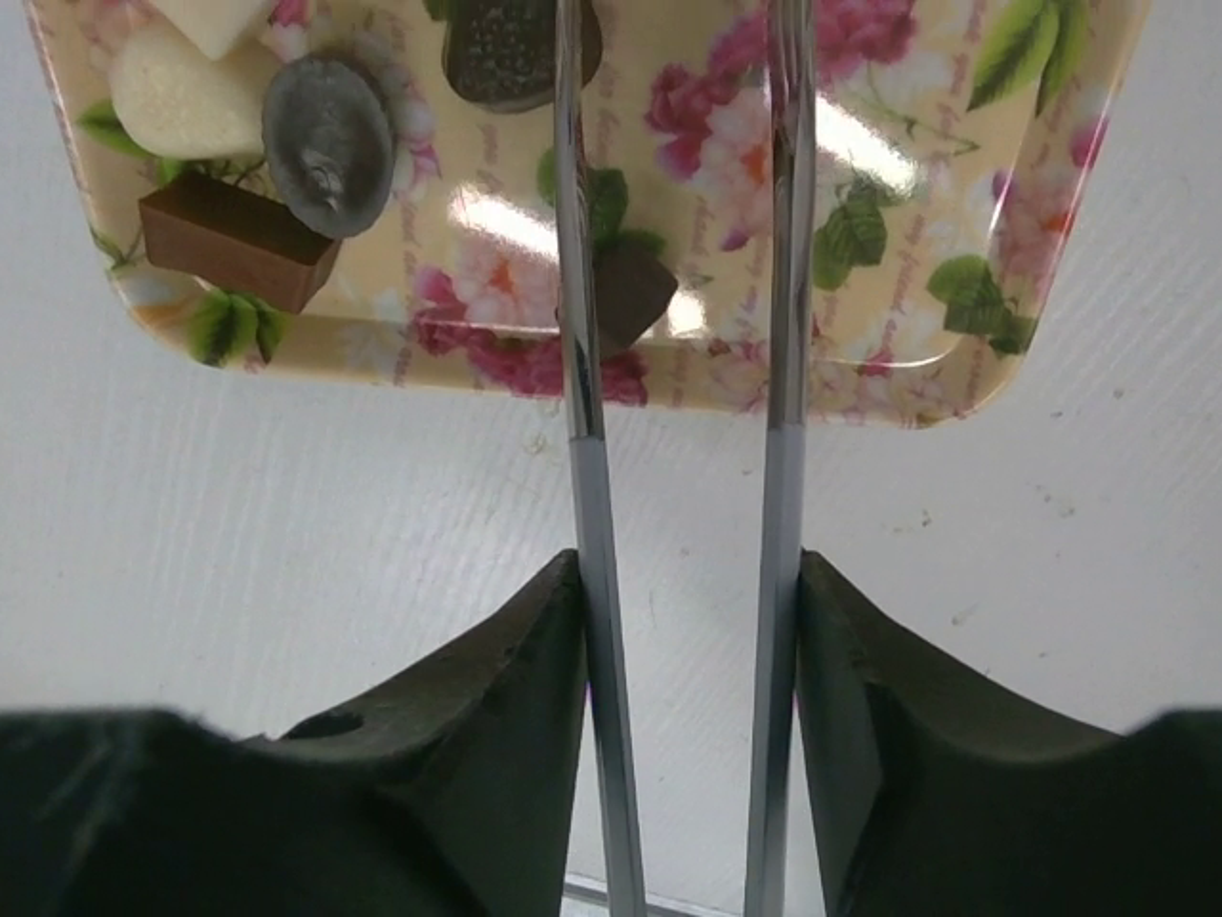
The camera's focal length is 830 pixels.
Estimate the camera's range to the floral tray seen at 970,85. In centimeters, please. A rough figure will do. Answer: 18 centimeters
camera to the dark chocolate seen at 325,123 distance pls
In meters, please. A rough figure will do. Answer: 0.16 meters
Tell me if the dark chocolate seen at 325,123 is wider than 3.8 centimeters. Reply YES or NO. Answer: NO
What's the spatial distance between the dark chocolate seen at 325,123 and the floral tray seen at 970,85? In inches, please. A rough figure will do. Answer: 5 inches
